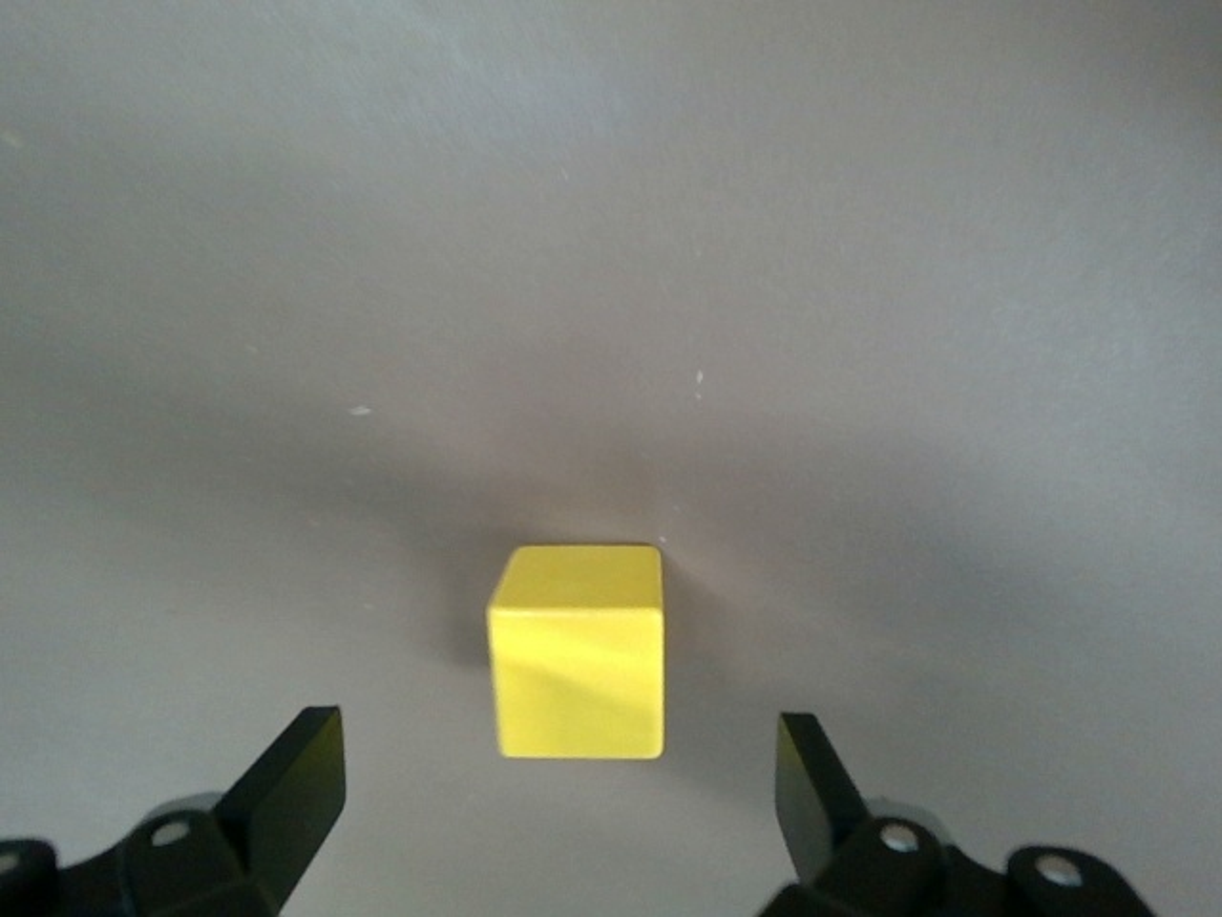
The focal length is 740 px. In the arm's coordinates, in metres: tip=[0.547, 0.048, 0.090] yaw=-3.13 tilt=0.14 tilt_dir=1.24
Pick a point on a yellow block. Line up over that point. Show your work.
Yellow block: at (575, 610)
Spot straight below the gripper: (584, 628)
Offset right in the picture ≈ -0.003 m
Offset up in the picture ≈ 0.004 m
Picture right, in the arm's axes = (cos(yaw), sin(yaw)) = (cos(-3.13), sin(-3.13)) = (-1.000, -0.012)
Picture up, in the arm's axes = (-sin(yaw), cos(yaw)) = (0.012, -1.000)
Move = offset right · picture right + offset up · picture up = -0.003 · (-1.000, -0.012) + 0.004 · (0.012, -1.000) = (0.003, -0.004) m
Target = tip + move = (0.547, 0.048) + (0.003, -0.004) = (0.550, 0.044) m
Distance to move = √(0.003² + (-0.004)²) = 0.005 m
Lined up already (within 0.02 m)? 0.005 < 0.02, so yes
